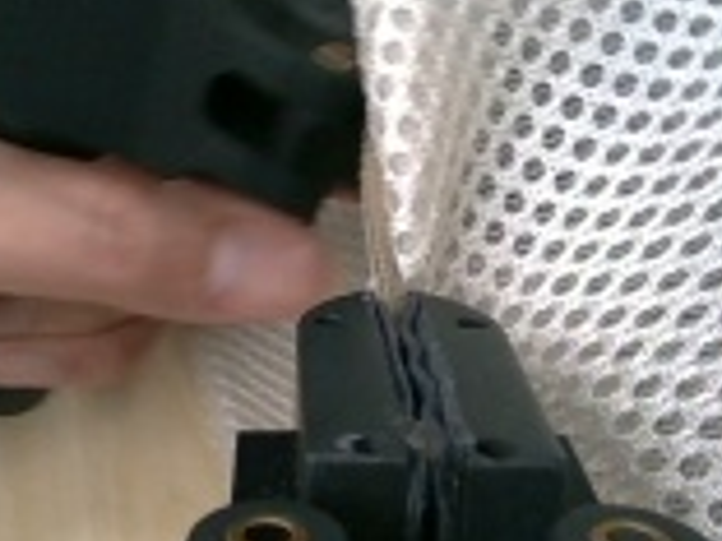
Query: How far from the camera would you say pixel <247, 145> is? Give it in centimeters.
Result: Looks like 13.4 cm.
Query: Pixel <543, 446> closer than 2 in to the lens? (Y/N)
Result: N.
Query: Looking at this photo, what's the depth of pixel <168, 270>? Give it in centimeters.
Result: Somewhere near 15.0 cm.
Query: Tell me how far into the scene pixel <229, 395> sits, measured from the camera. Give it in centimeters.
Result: About 21.2 cm from the camera.
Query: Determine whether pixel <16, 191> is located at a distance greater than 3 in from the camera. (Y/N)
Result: Y.
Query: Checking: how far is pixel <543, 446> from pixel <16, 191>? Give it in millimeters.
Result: approx 97 mm
